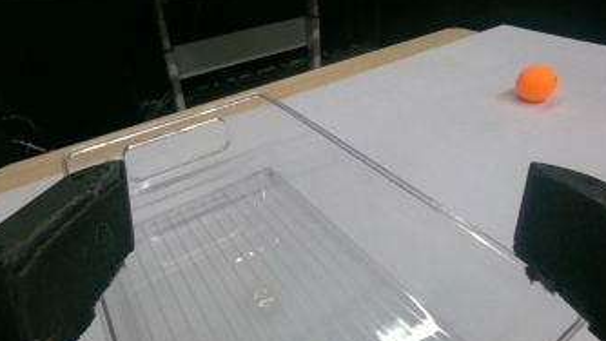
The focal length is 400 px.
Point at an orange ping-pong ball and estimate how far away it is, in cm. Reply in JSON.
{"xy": [537, 80], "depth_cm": 43.6}
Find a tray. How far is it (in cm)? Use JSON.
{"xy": [303, 265], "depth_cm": 27.4}
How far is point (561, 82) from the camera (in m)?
0.51
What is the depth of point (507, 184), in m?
0.34
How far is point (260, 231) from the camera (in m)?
0.31
